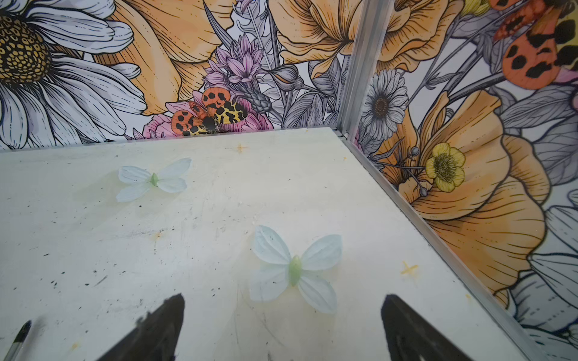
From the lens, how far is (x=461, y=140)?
0.924ft

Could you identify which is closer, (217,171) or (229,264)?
(229,264)

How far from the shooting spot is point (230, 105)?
43.1cm

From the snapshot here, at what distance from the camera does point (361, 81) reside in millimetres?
448

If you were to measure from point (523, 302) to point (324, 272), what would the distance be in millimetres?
243

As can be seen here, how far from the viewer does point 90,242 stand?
9.00 inches

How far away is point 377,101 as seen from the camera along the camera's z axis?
432 mm

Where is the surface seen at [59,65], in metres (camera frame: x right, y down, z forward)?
(-0.355, -0.182, 0.320)

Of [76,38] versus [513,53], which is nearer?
[513,53]

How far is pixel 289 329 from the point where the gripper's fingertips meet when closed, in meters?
0.109

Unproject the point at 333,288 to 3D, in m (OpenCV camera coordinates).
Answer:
(0.050, 0.096, 0.207)

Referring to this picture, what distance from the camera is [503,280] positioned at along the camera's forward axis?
0.252 meters

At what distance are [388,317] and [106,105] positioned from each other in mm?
505

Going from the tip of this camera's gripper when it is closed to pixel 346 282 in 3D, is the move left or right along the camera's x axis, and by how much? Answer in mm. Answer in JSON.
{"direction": "right", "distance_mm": 67}

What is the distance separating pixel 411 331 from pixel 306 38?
450mm

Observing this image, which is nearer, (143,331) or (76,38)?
(143,331)

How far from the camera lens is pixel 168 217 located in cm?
25.8

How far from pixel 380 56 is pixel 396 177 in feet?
0.753

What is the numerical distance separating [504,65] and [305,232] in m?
0.288

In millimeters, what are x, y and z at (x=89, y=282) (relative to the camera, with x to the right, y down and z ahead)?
(-192, 87, 199)

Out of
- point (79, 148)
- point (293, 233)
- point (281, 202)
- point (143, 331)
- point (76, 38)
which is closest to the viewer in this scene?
point (143, 331)

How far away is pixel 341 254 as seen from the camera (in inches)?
9.24

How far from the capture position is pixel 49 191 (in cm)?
27.8

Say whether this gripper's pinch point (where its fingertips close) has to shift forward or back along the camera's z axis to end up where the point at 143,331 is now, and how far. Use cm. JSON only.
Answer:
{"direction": "back", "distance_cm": 2.5}

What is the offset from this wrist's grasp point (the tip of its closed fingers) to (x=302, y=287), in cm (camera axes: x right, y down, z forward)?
(2.0, 4.5, 11.1)

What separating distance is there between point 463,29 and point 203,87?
412mm

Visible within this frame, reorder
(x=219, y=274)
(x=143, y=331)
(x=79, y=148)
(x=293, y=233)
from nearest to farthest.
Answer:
(x=143, y=331) → (x=219, y=274) → (x=293, y=233) → (x=79, y=148)
